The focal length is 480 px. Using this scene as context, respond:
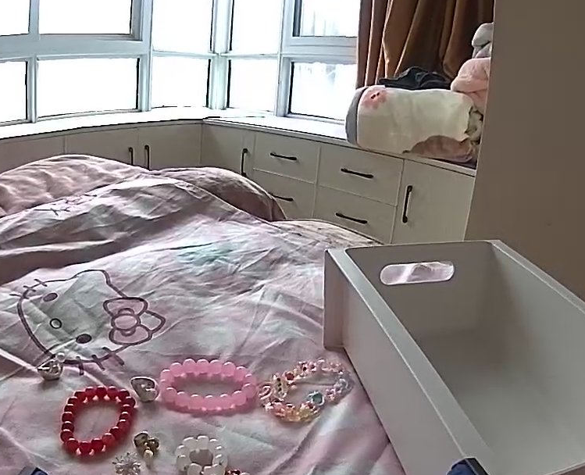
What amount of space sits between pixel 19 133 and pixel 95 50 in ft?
2.879

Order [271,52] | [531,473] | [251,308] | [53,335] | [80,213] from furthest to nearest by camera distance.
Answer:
[271,52], [80,213], [251,308], [53,335], [531,473]

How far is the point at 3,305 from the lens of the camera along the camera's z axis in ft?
1.386

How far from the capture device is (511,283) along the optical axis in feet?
1.377

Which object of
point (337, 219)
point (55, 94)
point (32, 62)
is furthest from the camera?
point (55, 94)

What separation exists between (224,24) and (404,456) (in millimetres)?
3008

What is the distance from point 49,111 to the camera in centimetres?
223.7

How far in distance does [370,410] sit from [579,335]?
7.09 inches

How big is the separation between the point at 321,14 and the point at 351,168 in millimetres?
1171

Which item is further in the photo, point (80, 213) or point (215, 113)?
point (215, 113)

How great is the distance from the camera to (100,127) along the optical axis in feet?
6.098

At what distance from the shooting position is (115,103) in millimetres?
2532

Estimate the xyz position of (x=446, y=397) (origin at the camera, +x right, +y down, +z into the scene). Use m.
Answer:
(0.082, 0.080, 0.232)

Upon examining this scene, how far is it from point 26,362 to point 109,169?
0.774 m

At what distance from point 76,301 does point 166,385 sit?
0.512 feet

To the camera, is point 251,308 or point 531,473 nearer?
point 531,473

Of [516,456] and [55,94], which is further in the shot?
[55,94]

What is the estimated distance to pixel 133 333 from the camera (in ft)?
1.418

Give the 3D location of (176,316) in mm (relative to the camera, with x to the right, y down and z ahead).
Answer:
(-116, 77, 463)

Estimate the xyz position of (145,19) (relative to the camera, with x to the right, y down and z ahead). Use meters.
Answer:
(-0.790, -1.276, 2.460)

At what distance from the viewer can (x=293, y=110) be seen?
2.686 m

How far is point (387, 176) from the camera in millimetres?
1638

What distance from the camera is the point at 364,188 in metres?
1.715
